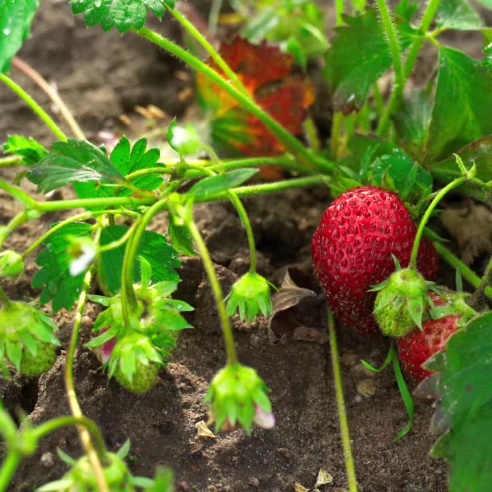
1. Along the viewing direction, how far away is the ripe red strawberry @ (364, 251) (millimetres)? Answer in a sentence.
From the viewpoint of this photo, the ripe red strawberry @ (364, 251) is 240mm away.
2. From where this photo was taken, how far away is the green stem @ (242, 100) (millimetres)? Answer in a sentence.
The photo places the green stem @ (242, 100) at a depth of 281mm.
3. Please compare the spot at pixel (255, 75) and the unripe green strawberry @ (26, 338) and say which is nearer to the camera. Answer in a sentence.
Of the two, the spot at pixel (255, 75) and the unripe green strawberry @ (26, 338), the one nearest the camera is the unripe green strawberry @ (26, 338).
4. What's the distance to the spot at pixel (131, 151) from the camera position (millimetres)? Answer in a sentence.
The z-distance from the camera to the spot at pixel (131, 151) is 245mm.
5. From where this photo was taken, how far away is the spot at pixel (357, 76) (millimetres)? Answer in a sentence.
From the lens, the spot at pixel (357, 76) is about 274mm away.
